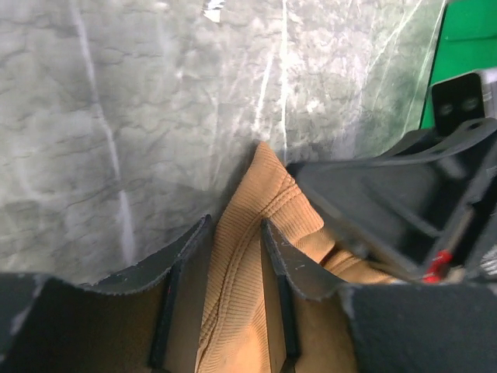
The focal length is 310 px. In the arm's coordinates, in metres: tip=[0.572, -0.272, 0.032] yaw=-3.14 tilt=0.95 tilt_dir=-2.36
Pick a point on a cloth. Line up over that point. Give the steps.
Cloth: pixel (234, 334)
Going straight down, the gripper lands at: (235, 224)
Gap right in the image: about -0.010 m
Gap up in the image: about -0.053 m
Image right, in the arm's axes = (cos(yaw), sin(yaw)) = (cos(-3.14), sin(-3.14)) = (-1.000, -0.002)
Image up, in the arm's axes = (-sin(yaw), cos(yaw)) = (0.002, -1.000)
Move = gap right * image right + gap up * image up = -0.010 * (-1.000, -0.002) + (-0.053) * (0.002, -1.000) = (0.010, 0.053) m
Target = tip + move = (0.572, -0.272) + (0.010, 0.053) = (0.582, -0.219) m
Distance to move = sqrt(0.010^2 + 0.053^2) = 0.054 m
Already lined up (within 0.02 m)? 0.054 >= 0.02, so no
